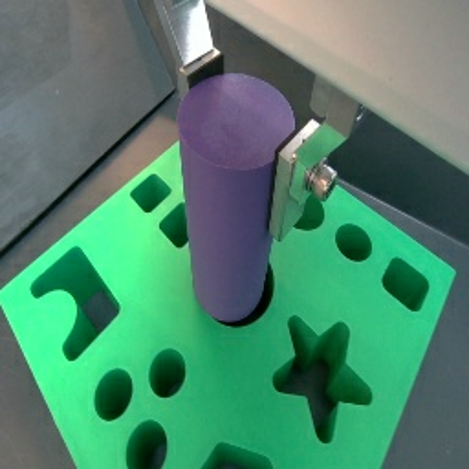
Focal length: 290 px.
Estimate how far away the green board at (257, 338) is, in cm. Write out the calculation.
Real span ≈ 26.5 cm
Edges: (17, 277), (413, 379)
Span in pixels = √((413 - 17)² + (379 - 277)²) = 409 px
Distance from the camera = focal length × real span / span in pixels = 290 × 26.5 / 409 = 18.8 cm
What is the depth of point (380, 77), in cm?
6.7
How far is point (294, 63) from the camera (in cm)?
29.7
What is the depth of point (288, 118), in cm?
12.0
